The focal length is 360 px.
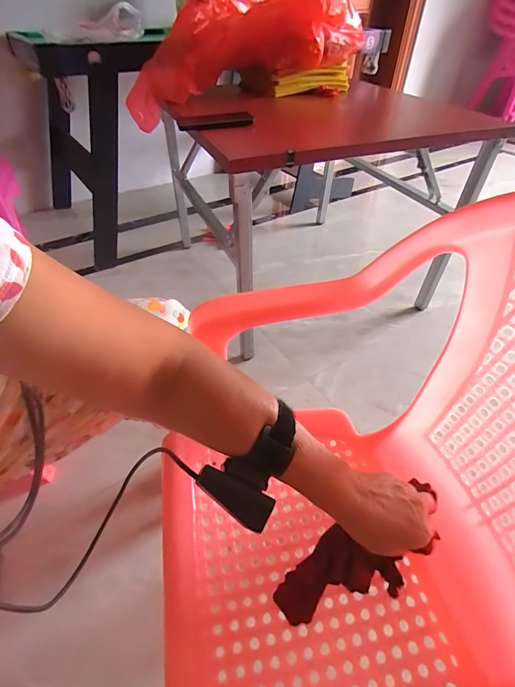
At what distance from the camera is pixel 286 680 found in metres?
0.346

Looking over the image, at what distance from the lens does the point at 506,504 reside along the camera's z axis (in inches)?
14.57

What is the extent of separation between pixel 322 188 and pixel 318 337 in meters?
0.943

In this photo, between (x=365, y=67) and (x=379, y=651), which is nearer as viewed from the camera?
(x=379, y=651)

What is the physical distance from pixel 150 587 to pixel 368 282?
0.611 metres

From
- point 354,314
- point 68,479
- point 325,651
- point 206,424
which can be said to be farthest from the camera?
point 354,314

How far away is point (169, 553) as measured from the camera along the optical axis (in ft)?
1.299

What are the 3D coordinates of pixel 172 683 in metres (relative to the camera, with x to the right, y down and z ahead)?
(-0.073, 0.288, 0.329)

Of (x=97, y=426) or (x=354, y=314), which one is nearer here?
(x=97, y=426)

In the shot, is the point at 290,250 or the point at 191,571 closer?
the point at 191,571

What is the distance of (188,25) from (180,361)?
964 mm

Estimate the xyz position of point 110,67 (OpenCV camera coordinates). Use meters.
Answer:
(-0.394, -0.744, 0.888)

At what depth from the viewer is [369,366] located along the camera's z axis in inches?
38.31

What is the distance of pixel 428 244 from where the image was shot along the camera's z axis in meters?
0.371

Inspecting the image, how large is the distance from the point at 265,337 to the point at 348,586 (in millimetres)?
692

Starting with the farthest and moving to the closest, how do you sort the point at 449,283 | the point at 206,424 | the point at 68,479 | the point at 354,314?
the point at 449,283
the point at 354,314
the point at 68,479
the point at 206,424

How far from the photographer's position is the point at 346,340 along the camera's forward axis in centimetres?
104.1

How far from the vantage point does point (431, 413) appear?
43.6 centimetres

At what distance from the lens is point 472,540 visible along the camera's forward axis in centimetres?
39.1

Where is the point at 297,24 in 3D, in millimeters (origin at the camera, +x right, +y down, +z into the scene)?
(92, -740, 765)

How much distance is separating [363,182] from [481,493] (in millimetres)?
1742

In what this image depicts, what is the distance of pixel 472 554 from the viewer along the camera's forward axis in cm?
38.8

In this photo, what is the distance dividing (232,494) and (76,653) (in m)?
0.488
